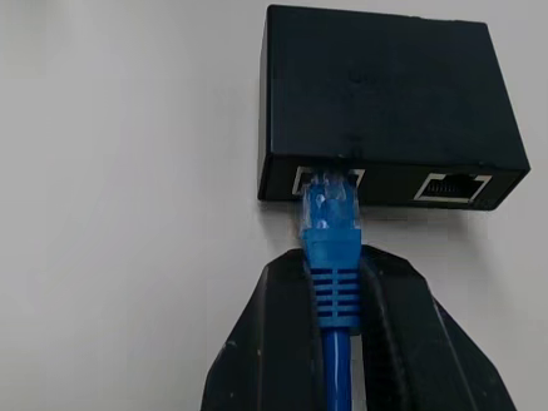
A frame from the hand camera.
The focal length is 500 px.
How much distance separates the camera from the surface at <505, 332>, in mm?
About 100 millimeters
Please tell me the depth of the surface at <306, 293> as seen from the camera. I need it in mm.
About 74 millimeters
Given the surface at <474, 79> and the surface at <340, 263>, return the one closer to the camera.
The surface at <340, 263>
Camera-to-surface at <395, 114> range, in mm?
About 99 millimeters
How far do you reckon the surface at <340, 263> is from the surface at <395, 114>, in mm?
About 34 millimeters
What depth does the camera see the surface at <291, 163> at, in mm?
About 94 millimeters
